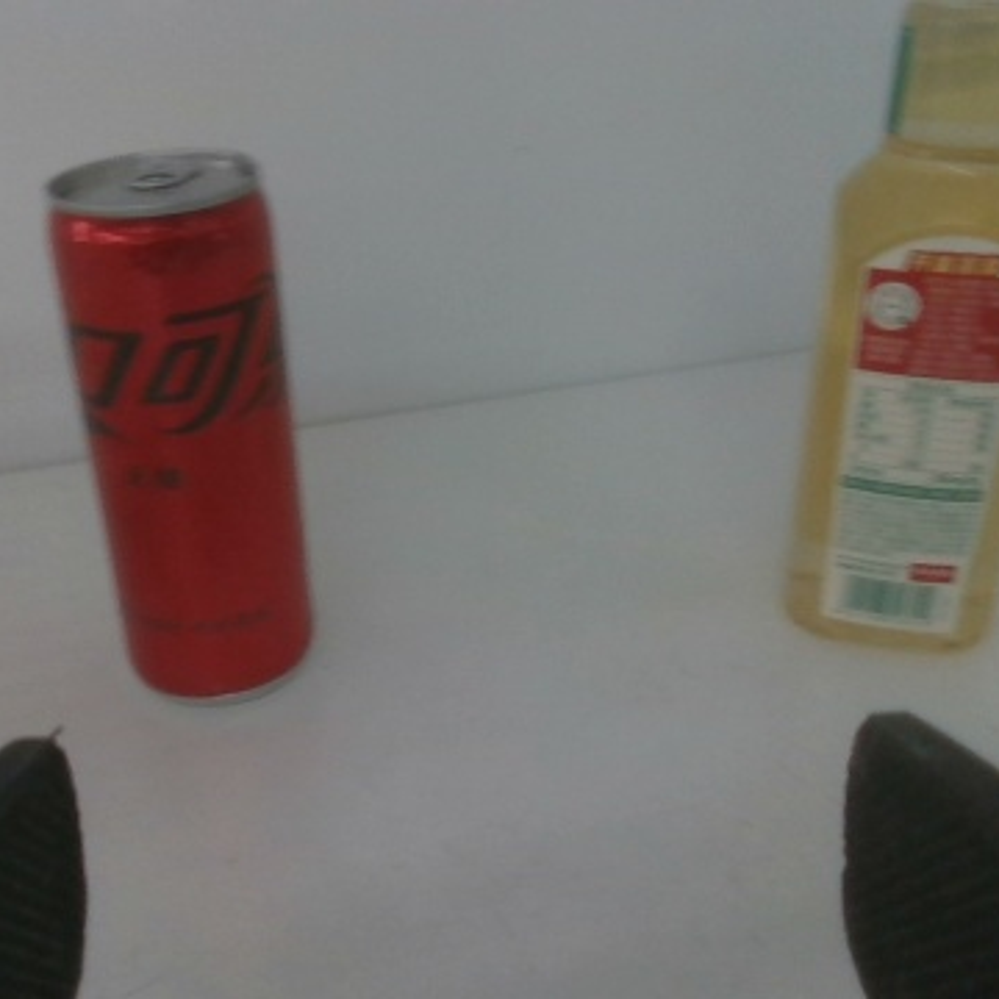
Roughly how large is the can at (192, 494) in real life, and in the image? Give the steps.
Real span: about 15.3 cm
Edges: (150, 154), (218, 694)
Span in pixels = sqrt((218 - 150)^2 + (694 - 154)^2) = 544 px
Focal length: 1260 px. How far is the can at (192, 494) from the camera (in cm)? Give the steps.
Depth = focal length * real span / span in pixels = 1260 * 15.3 / 544 = 35.4 cm
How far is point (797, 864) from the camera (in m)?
0.30
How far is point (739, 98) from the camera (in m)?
0.54
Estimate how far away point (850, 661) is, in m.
0.38
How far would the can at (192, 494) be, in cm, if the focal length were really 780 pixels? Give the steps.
Depth = focal length * real span / span in pixels = 780 * 15.3 / 544 = 21.9 cm
